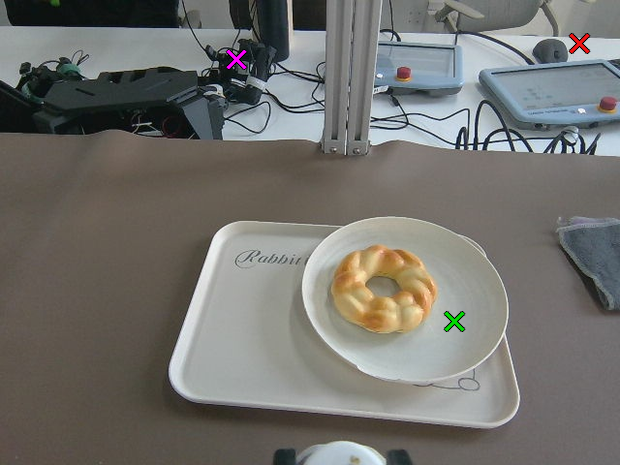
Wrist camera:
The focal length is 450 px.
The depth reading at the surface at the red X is 1.17 m.
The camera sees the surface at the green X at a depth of 0.44 m.
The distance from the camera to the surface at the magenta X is 0.94 m.
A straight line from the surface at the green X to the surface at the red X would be 1.08 m long.
